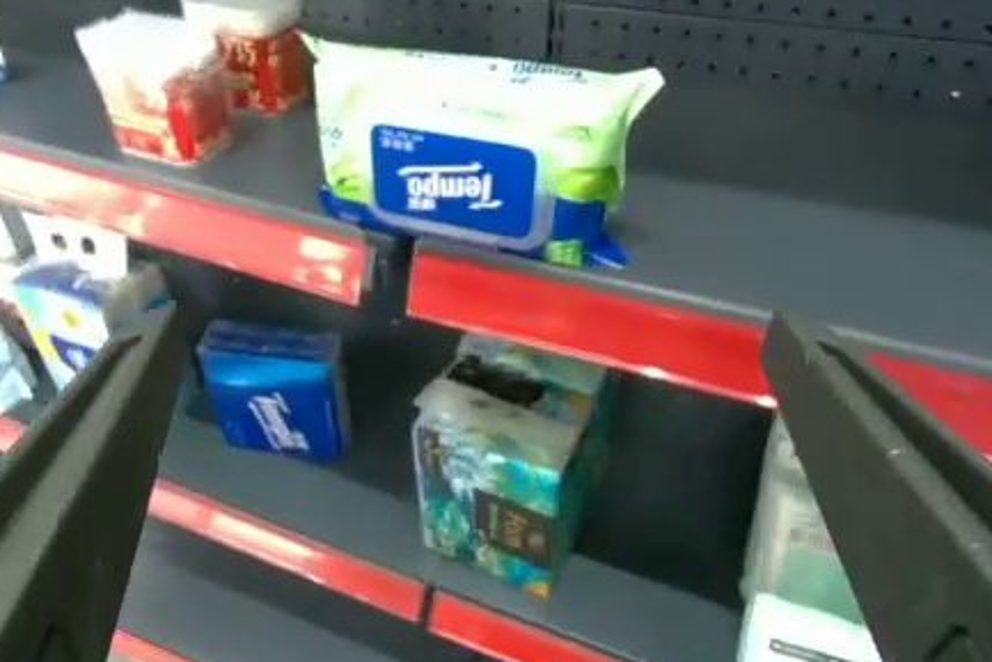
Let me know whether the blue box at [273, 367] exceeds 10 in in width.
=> no
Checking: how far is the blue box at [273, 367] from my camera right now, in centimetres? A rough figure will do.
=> Its depth is about 73 cm.
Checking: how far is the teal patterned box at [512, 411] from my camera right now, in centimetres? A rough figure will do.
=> 61 cm from the camera.
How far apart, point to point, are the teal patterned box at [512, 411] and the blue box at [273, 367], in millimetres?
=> Best guess: 248 mm.
